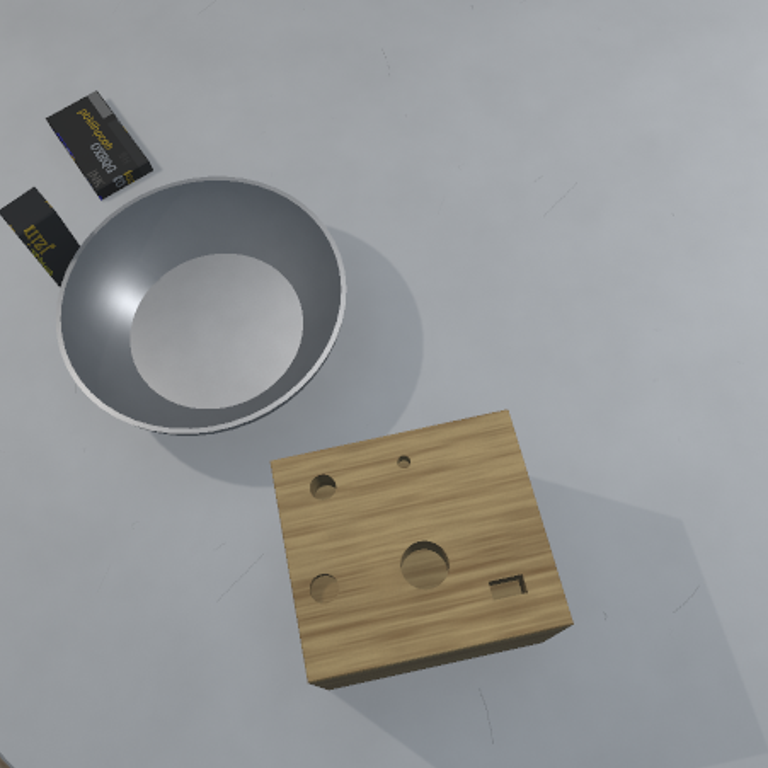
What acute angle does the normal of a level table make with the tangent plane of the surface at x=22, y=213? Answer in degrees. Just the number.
90
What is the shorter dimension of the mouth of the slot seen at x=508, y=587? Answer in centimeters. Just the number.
0.7
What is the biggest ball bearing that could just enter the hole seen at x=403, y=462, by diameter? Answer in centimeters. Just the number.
0.6
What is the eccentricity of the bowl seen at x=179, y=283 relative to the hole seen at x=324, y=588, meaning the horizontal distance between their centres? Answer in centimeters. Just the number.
16.9
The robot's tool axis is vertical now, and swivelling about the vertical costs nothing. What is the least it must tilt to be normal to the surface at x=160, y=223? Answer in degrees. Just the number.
55
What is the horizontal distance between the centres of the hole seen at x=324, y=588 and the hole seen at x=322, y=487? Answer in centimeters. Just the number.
4.1
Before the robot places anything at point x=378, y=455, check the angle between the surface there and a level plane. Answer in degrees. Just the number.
0
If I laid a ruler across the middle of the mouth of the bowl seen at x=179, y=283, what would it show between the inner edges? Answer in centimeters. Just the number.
14.5
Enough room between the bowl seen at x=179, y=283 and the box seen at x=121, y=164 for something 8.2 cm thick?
No
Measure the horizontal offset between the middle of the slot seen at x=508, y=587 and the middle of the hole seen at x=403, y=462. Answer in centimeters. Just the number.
6.4
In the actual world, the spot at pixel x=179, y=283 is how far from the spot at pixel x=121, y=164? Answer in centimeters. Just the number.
9.5
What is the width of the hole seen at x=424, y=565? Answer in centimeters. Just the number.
1.9
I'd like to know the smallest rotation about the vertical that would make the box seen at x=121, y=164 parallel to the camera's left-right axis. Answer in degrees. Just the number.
55
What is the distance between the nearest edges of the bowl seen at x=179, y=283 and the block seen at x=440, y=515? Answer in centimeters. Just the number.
3.6
